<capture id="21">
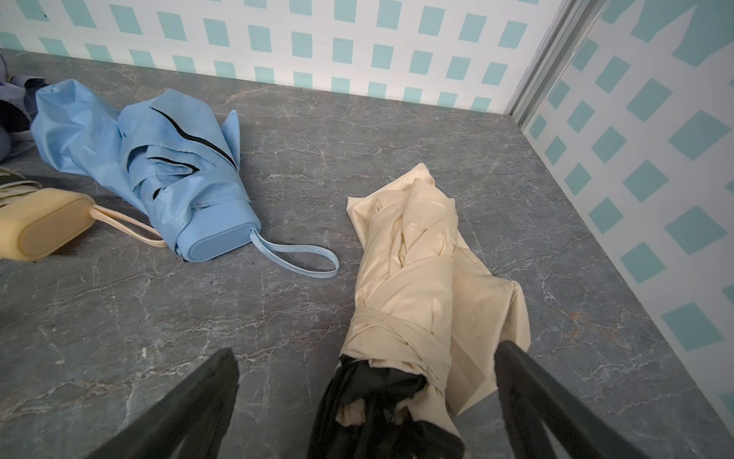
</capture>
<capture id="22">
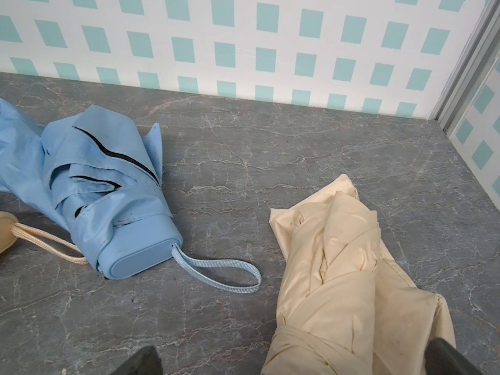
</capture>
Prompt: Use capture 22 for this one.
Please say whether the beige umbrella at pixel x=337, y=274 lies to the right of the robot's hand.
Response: yes

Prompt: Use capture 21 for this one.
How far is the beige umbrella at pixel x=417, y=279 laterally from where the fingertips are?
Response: 3.1 centimetres right

